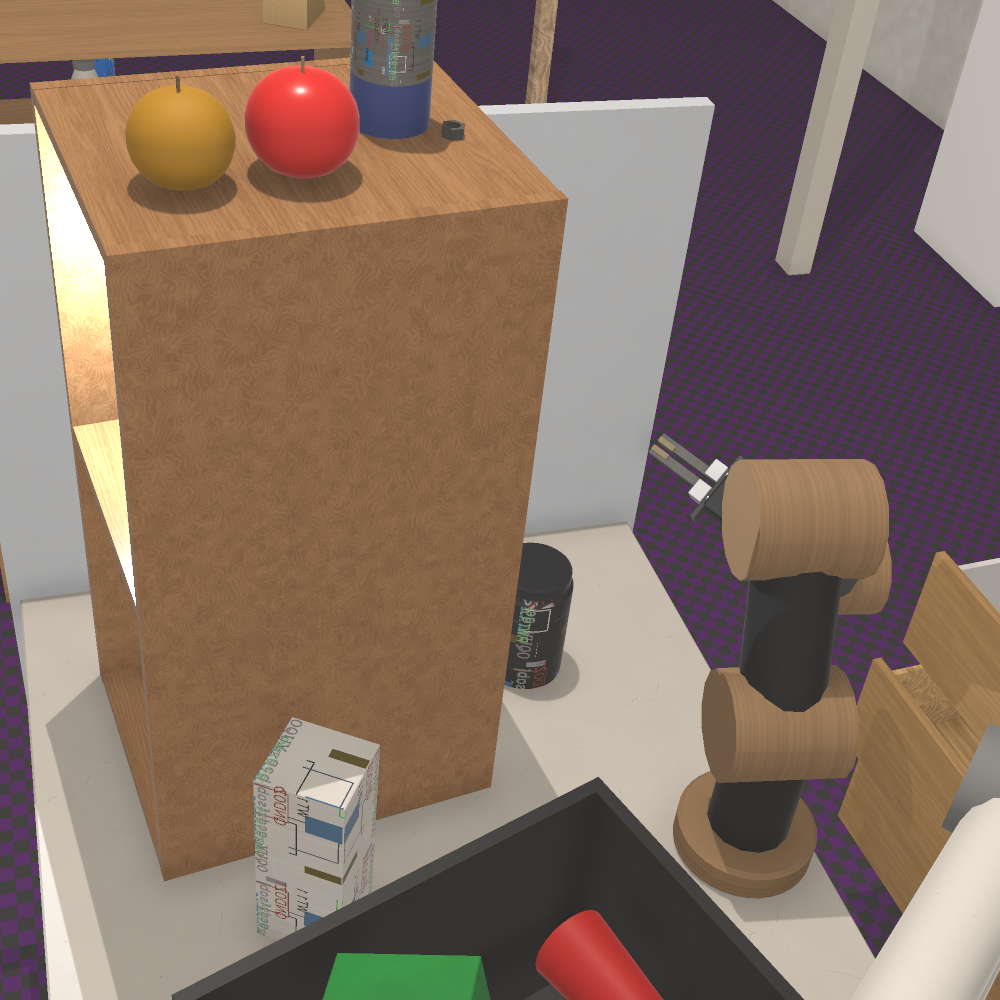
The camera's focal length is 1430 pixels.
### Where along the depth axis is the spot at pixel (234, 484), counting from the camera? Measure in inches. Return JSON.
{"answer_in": 40.2}

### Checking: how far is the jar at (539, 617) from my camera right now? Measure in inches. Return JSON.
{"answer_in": 55.6}

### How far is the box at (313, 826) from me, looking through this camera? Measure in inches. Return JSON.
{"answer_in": 43.8}

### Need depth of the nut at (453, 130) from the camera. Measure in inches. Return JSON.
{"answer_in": 41.0}

